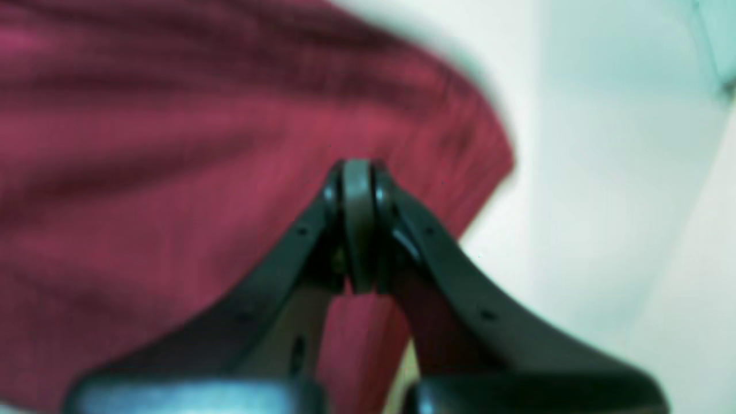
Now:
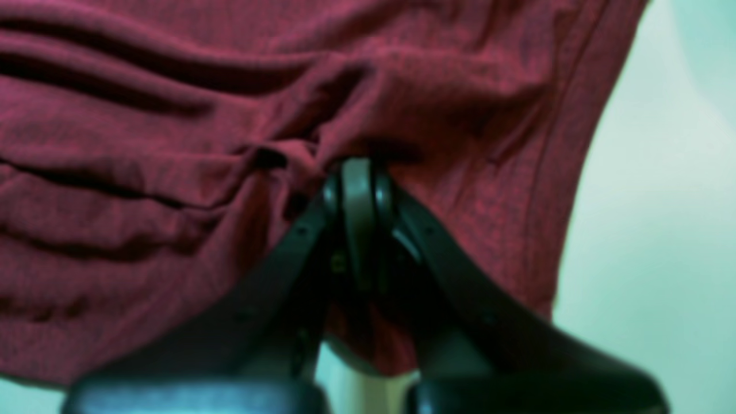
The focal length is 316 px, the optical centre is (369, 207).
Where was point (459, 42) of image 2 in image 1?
hidden
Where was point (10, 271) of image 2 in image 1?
out of view
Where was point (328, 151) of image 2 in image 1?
hidden
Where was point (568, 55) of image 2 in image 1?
hidden
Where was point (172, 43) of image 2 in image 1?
[53, 246]
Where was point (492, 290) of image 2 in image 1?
on the gripper
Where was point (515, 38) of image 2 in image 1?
hidden
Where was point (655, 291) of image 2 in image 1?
out of view
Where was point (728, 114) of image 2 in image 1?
hidden
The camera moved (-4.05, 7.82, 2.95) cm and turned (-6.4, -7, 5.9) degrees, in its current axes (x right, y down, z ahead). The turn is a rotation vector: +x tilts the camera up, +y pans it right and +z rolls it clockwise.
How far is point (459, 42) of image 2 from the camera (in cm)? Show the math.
Match in image 1: hidden, so can't triangulate
Estimated depth ≈ 13.5 cm
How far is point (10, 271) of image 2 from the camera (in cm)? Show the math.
Match in image 1: out of view, so can't triangulate
Estimated depth ≈ 11.1 cm
